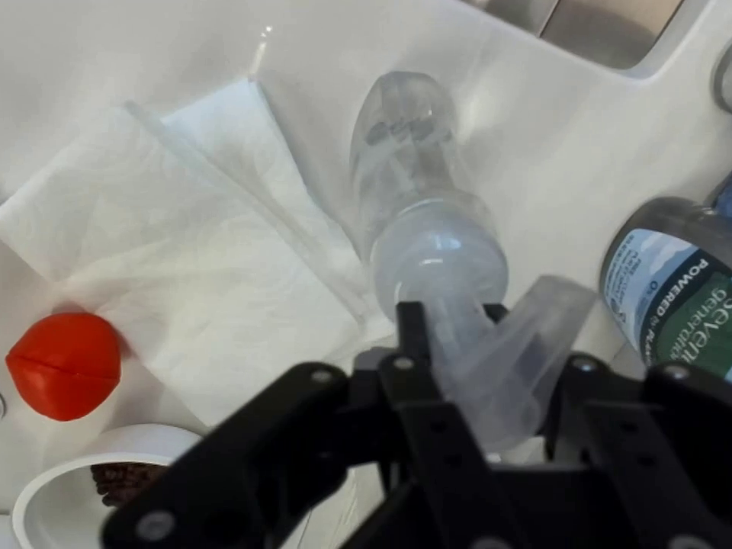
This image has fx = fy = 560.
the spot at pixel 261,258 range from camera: 30 cm
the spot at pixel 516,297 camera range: 34 cm
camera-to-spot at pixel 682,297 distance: 27 cm
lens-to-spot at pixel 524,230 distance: 32 cm
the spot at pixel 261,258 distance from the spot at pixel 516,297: 16 cm
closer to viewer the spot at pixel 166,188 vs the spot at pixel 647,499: the spot at pixel 647,499
